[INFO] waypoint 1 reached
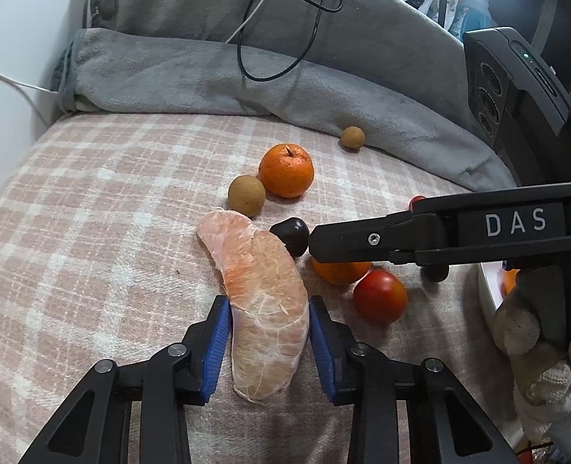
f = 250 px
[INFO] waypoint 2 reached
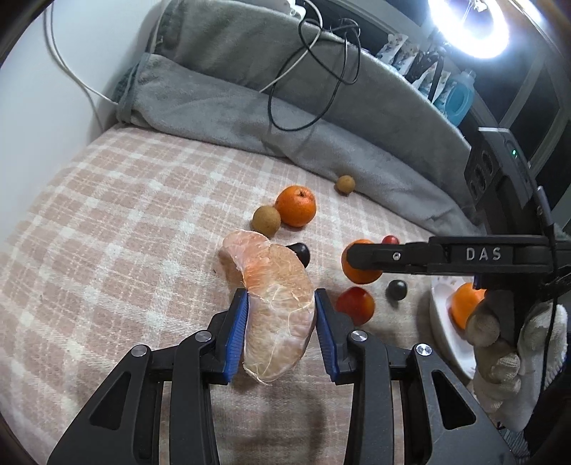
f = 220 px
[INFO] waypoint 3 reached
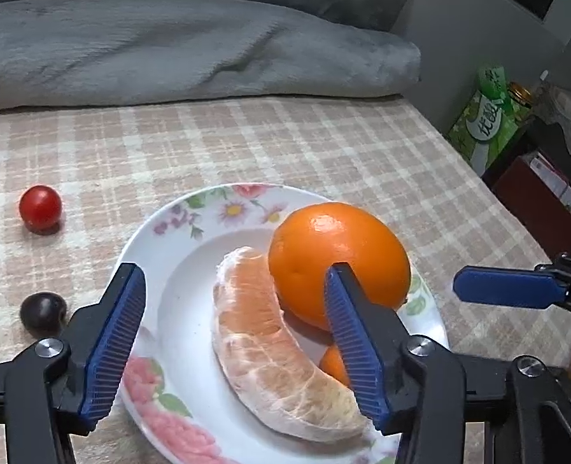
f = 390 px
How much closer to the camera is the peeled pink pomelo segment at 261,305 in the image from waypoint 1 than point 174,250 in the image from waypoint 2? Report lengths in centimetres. 4.0 cm
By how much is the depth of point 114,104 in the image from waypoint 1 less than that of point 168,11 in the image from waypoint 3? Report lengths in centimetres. 7.7 cm
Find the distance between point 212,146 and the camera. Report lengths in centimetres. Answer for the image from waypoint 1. 20.0 cm
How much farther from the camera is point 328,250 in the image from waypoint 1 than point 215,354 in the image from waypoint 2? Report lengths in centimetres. 4.7 cm
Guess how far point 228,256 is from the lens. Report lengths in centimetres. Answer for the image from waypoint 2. 16.7 cm
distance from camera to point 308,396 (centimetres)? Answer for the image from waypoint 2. 11.9 cm
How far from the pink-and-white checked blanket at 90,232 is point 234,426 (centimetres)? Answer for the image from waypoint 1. 13.6 cm
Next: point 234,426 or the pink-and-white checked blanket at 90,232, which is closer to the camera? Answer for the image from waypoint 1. Point 234,426
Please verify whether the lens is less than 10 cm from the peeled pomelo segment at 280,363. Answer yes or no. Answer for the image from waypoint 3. No
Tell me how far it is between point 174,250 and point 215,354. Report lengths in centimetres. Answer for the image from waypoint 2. 10.0 cm
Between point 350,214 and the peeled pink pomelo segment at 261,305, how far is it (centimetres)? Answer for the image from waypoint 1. 11.8 cm
